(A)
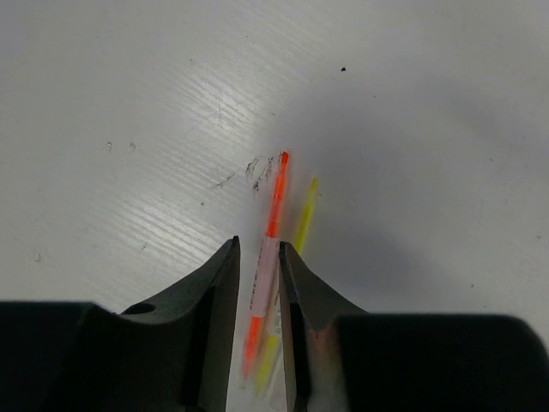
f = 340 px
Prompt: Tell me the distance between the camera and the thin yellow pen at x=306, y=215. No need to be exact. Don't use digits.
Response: Nineteen centimetres

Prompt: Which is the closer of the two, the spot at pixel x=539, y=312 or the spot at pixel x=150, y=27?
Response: The spot at pixel x=150, y=27

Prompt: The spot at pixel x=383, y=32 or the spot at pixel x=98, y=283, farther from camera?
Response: The spot at pixel x=98, y=283

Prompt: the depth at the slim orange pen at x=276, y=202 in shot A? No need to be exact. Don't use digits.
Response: Nineteen centimetres

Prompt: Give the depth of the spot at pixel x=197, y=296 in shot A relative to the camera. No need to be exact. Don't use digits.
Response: Eight centimetres

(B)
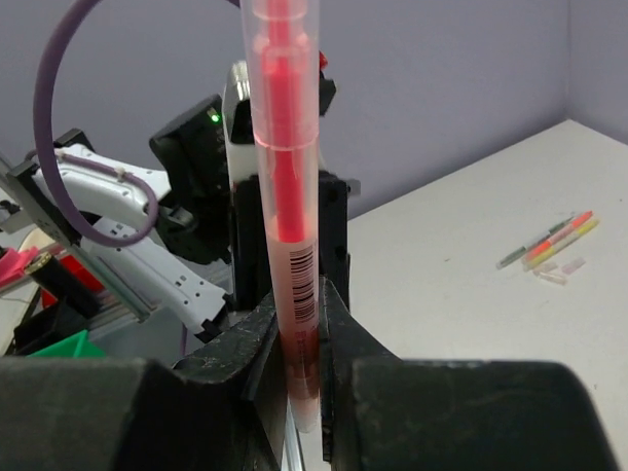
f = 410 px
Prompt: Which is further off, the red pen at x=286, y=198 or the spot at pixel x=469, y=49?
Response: The spot at pixel x=469, y=49

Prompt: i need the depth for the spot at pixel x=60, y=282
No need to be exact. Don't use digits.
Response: Ninety-one centimetres

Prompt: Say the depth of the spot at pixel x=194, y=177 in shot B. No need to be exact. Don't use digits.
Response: Twenty-nine centimetres

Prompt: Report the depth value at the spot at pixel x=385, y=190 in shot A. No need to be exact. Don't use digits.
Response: Eighteen centimetres

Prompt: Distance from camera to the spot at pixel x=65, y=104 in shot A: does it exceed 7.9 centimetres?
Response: Yes

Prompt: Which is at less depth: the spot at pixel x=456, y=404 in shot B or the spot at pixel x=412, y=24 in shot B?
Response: The spot at pixel x=456, y=404 in shot B

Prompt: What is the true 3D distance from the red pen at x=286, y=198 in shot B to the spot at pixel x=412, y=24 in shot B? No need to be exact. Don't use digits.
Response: Seventy-three centimetres

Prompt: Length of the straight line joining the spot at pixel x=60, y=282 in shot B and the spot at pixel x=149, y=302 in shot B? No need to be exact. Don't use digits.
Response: Twenty-two centimetres

